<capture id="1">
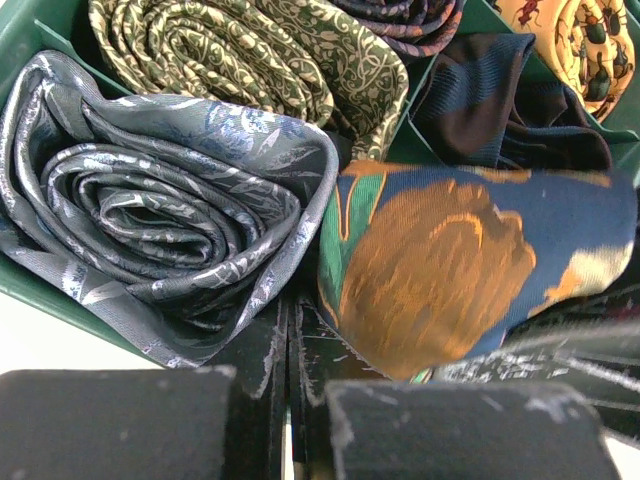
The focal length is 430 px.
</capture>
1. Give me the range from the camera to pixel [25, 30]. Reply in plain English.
About 11.7 centimetres.
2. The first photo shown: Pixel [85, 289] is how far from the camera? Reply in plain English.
Looks like 11.9 centimetres.
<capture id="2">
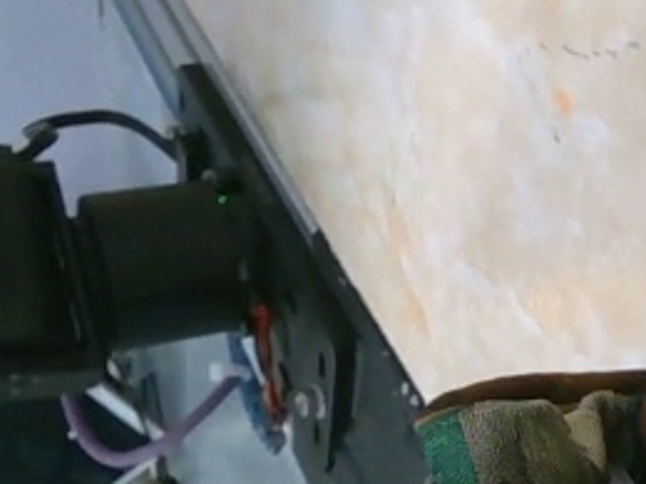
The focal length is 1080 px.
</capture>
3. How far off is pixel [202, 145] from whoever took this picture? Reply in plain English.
Pixel [202, 145] sits about 49.8 centimetres away.
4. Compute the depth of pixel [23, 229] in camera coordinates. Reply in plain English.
It's 40.1 centimetres away.
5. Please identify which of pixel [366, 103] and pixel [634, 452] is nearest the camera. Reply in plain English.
That's pixel [634, 452].
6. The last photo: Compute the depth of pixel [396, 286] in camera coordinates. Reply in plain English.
The depth is 33.6 centimetres.
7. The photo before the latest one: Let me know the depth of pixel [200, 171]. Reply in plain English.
Maybe 12.9 centimetres.
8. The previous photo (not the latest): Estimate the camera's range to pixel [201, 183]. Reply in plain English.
13.0 centimetres.
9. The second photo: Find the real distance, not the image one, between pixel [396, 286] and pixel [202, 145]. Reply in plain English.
Looks like 18.6 centimetres.
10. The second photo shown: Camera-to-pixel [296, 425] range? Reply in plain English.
Pixel [296, 425] sits about 44.0 centimetres away.
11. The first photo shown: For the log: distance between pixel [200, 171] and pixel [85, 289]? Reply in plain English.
4.8 centimetres
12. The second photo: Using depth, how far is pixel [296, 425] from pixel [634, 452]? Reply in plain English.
Approximately 31.5 centimetres.
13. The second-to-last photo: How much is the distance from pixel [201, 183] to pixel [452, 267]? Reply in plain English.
The distance is about 7.6 centimetres.
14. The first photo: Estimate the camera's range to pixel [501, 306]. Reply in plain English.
It's about 11.0 centimetres away.
